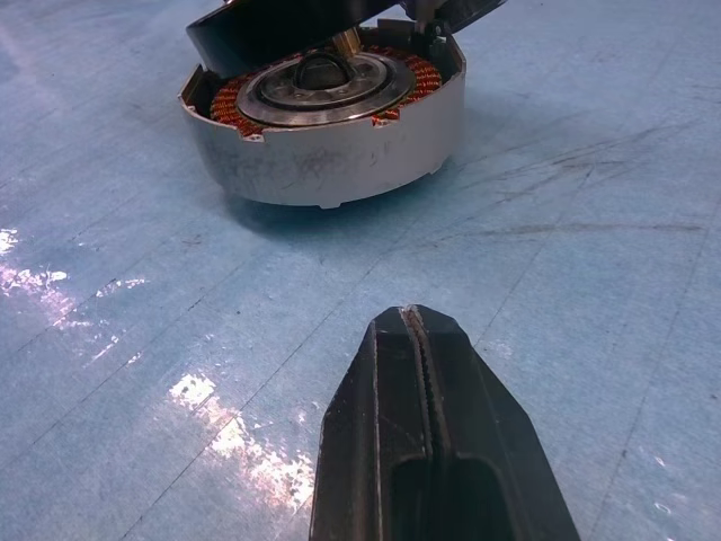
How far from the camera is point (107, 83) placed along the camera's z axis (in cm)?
25.5

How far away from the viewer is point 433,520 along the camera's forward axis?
0.206ft

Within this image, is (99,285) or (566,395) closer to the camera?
(566,395)

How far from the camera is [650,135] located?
15.2 cm

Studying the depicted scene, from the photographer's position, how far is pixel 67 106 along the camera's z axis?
0.242 meters

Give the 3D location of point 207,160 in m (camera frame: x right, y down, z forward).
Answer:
(-0.046, -0.035, 0.141)

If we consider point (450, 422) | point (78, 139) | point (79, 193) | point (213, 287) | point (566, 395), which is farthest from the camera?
point (78, 139)

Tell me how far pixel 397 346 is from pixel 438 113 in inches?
2.98

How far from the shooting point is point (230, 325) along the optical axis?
4.83 inches

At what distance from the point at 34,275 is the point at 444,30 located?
6.19 inches

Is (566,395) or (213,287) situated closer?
(566,395)

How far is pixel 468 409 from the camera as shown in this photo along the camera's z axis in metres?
0.066

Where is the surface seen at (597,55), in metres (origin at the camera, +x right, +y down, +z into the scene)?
(0.107, -0.095, 0.195)

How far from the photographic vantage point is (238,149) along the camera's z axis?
5.01 inches

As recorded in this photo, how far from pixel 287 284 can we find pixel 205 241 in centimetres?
3.7

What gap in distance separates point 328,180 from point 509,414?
8.2cm

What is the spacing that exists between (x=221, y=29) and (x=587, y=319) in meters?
0.118

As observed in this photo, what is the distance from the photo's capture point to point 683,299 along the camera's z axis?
108 millimetres

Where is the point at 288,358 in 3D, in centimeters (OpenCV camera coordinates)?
(-1.6, 2.2, 11.3)

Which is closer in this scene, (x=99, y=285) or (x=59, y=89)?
(x=99, y=285)

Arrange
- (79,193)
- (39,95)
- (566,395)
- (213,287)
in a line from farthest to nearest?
(39,95) → (79,193) → (213,287) → (566,395)

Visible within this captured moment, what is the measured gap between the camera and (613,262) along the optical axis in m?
0.119

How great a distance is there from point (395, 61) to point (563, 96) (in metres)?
0.074
